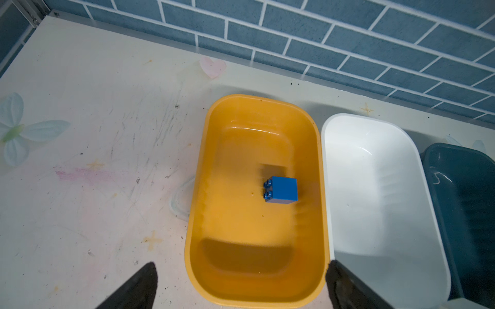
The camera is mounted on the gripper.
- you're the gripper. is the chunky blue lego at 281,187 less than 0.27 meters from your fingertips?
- yes
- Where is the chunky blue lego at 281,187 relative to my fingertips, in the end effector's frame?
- It's 0.060 meters to the right, 0.049 meters down and 0.151 meters forward in the gripper's frame.
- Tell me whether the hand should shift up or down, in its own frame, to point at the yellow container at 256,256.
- Go down.
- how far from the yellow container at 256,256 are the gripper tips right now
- I'd put it at 0.169 meters.
